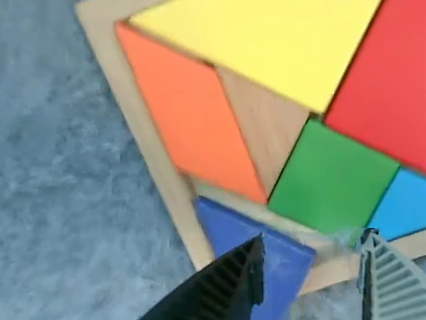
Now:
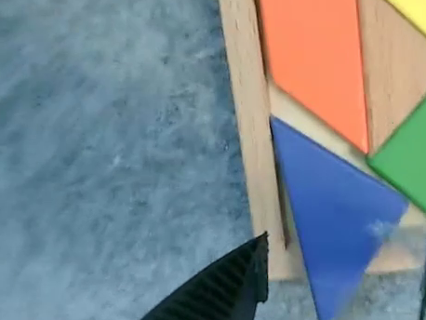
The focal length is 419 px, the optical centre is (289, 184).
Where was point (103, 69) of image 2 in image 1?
out of view
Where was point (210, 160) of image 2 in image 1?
[97, 183]
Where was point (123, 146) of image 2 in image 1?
[21, 173]
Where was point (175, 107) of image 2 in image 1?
[62, 139]
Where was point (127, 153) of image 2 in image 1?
[25, 179]
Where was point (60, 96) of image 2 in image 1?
out of view
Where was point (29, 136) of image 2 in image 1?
out of view
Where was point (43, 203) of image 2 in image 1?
out of view
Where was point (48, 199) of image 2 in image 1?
out of view
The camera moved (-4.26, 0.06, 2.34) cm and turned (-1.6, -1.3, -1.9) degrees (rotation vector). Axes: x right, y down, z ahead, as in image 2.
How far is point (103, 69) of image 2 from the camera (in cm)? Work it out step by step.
Match in image 1: out of view, so can't triangulate
Depth by eye ≈ 12.8 cm
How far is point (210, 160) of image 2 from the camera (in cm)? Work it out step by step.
Match in image 1: (97, 183)
Lens distortion: small
With the camera's turn undone = (97, 183) rotated by (1.6, 1.3, 1.9) degrees = (109, 165)
Shift in x = 109 − 210 = -101 px
Pixels from centre = 109 − 289 = -180 px
Depth = (focal length × move right − pixels from centre × move ahead) ÷ shift = (419 × (-4.26) − (-180) × 2.34) ÷ (-101) = (-1784.94 − (-421.2)) ÷ (-101) = -1363.74 ÷ (-101) = 13.5 cm
